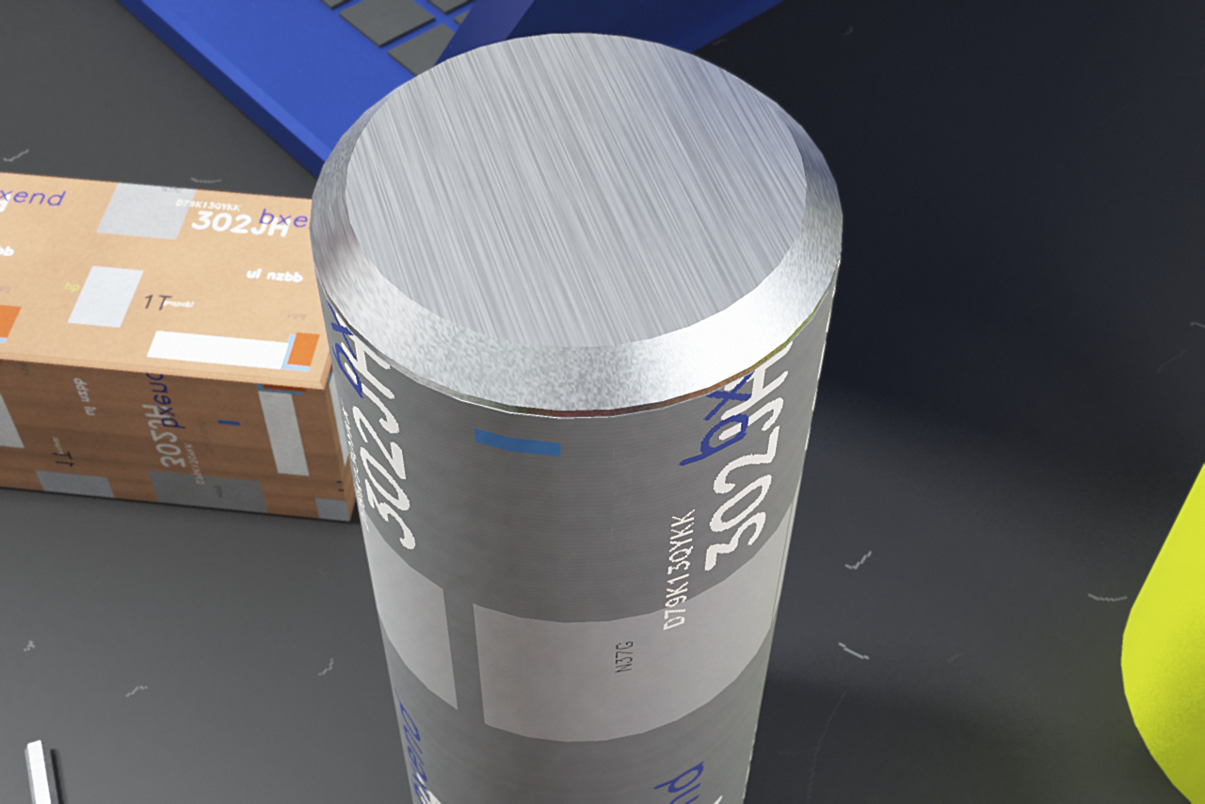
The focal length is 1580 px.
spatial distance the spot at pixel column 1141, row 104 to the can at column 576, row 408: 10.7 inches
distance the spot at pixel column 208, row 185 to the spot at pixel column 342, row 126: 1.3 inches
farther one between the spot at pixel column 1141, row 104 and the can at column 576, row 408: the spot at pixel column 1141, row 104
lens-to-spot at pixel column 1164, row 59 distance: 15.0 inches
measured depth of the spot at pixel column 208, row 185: 13.7 inches
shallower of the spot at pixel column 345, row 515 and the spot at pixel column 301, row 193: the spot at pixel column 345, row 515
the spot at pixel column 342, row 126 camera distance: 13.5 inches
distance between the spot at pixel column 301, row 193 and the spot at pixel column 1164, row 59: 8.2 inches
